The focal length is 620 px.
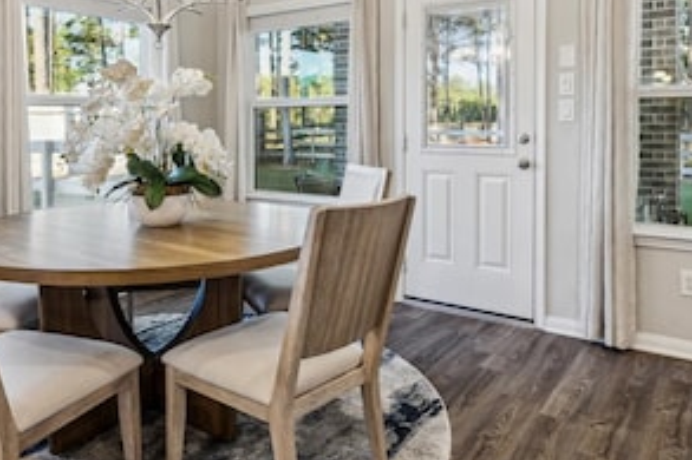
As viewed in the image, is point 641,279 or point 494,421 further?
point 641,279

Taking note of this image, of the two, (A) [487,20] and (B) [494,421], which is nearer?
(B) [494,421]

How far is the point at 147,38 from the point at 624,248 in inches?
126

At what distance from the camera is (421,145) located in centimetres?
382

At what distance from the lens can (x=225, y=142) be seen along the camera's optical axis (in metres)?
4.37

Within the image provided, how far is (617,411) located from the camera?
2.67 meters

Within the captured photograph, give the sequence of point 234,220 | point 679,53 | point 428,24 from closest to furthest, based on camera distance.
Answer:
point 234,220
point 679,53
point 428,24

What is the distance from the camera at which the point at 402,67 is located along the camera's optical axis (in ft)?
12.4

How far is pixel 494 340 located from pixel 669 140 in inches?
52.3

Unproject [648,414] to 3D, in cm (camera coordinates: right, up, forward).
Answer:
(114, -67, 266)

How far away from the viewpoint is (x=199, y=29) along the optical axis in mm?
4332

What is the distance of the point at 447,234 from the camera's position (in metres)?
3.84

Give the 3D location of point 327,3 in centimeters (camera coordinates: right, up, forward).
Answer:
(-13, 153, 396)

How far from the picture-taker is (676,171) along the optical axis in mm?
3219

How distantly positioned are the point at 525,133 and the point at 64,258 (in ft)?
8.37

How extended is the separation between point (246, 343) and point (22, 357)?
0.63 meters

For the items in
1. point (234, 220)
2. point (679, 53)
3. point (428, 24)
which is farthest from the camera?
point (428, 24)

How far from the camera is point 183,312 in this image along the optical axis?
359 centimetres

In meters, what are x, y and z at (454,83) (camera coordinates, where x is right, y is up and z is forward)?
(0.63, 0.89, 3.66)

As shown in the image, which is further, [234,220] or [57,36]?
[57,36]

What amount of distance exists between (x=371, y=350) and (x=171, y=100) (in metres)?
1.09

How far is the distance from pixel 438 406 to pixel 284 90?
8.31ft

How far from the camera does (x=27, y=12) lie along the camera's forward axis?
3305 millimetres
